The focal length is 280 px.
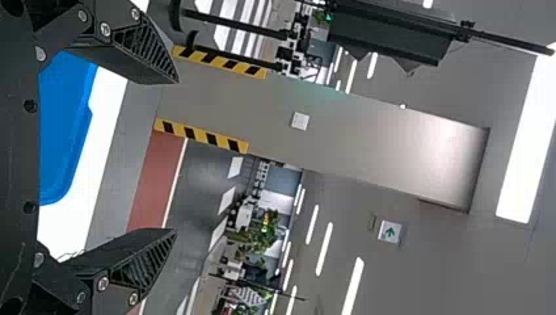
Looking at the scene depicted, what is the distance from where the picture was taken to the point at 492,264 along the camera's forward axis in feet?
6.30

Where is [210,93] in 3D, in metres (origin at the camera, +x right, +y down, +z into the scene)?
(-0.538, -0.491, 2.240)

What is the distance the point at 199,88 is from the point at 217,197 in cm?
304.2

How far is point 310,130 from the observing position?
7.382ft

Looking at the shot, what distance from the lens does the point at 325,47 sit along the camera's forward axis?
25.939ft

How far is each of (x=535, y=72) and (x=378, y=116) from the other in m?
1.05

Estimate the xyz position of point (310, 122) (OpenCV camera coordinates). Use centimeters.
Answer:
(24.9, -26.4, 225.1)

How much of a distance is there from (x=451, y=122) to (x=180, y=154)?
2486 mm

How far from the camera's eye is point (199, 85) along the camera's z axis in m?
2.24

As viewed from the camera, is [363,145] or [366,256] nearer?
[363,145]

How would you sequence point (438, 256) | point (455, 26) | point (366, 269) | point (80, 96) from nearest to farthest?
1. point (80, 96)
2. point (455, 26)
3. point (438, 256)
4. point (366, 269)

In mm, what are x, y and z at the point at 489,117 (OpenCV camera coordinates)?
(1714, -313, 2284)

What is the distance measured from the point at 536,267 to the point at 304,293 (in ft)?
16.76

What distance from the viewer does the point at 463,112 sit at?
2.64m

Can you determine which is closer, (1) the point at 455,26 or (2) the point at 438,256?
(1) the point at 455,26

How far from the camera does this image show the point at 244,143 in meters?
2.24

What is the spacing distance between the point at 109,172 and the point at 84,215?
1.51 meters

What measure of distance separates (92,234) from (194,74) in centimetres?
134.1

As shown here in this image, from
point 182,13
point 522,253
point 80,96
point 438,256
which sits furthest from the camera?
point 438,256

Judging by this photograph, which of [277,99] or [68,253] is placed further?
[277,99]

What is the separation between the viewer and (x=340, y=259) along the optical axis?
4.81 metres

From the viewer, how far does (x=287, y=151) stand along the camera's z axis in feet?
7.37

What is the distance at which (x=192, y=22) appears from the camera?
2393 millimetres
